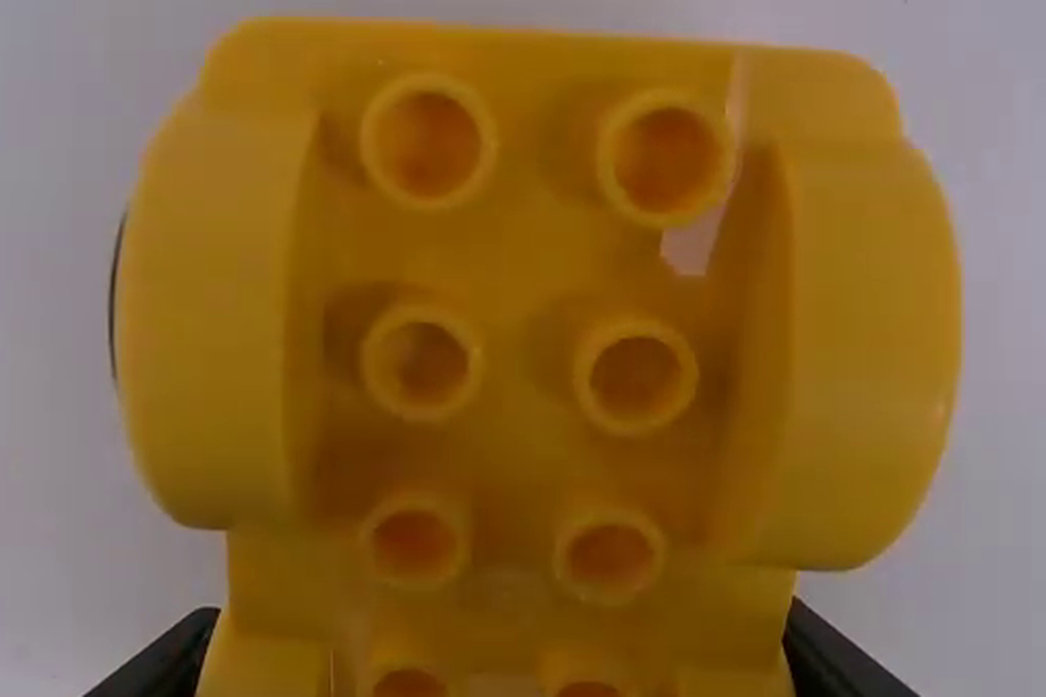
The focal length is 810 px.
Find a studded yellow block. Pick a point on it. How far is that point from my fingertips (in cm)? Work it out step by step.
Where the fingertips would meet: at (491, 648), depth ≈ 9.5 cm
Studded yellow block: at (521, 369), depth ≈ 6.6 cm
Forward = object depth - fingertip depth = 6.6 - 9.5 = -2.9 cm
Right of the fingertips ≈ 0.2 cm
Down from the fingertips ≈ -3.3 cm
Total distance = sqrt(forward^2 + right^2 + down^2) = sqrt((-2.9)^2 + 0.2^2 + (-3.3)^2) = 4.4 cm
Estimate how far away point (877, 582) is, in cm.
11.8
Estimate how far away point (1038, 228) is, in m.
0.101
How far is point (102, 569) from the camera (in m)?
0.124
